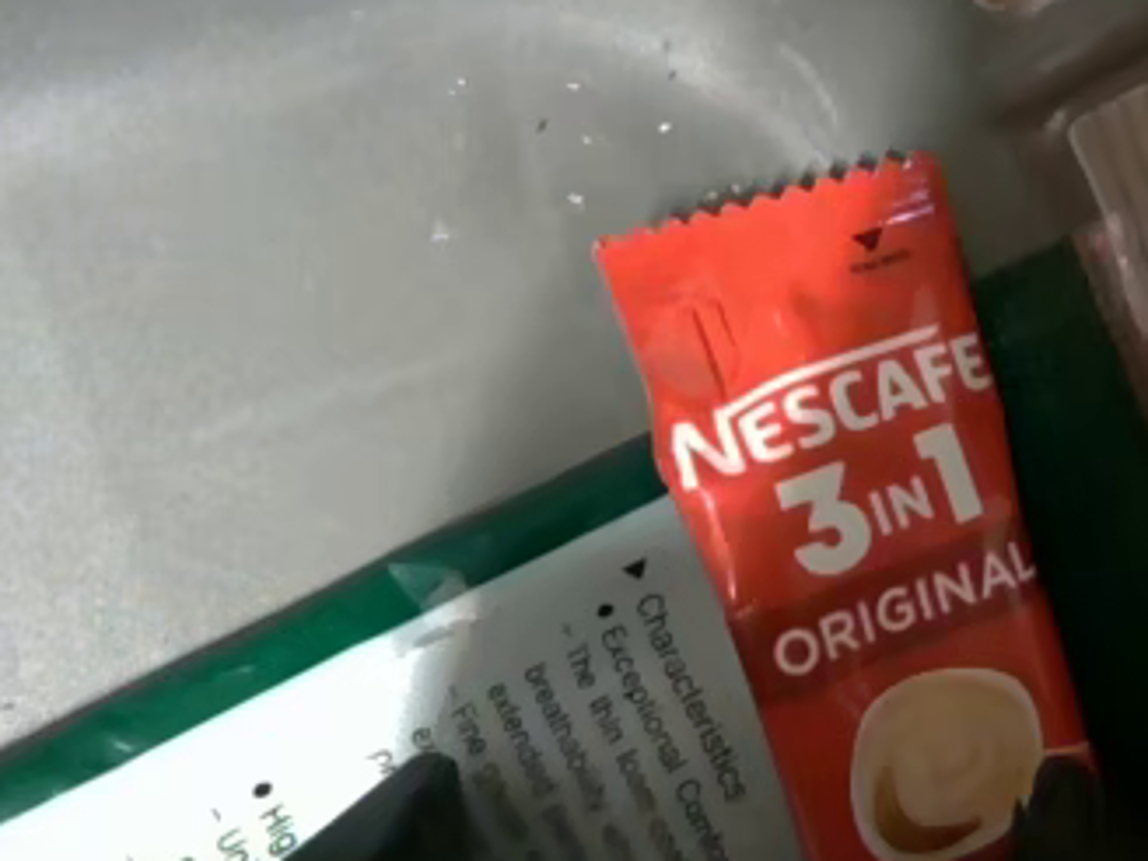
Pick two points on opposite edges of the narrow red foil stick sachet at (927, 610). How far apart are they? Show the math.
Real size ≈ 2.6 cm
Edge pixels: (745, 662), (1034, 580)
Size in pixels = sqrt((1034 - 745)^2 + (662 - 580)^2) = 300 px
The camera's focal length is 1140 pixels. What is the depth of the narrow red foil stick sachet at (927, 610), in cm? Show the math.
Distance from the camera = focal length * real size / size in pixels = 1140 * 2.6 / 300 = 9.9 cm
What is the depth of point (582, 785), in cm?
9.6
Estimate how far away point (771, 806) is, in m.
0.10
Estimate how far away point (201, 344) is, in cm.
9.2
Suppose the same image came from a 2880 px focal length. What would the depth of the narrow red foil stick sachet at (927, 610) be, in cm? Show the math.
Distance from the camera = focal length * real size / size in pixels = 2880 * 2.6 / 300 = 25.0 cm
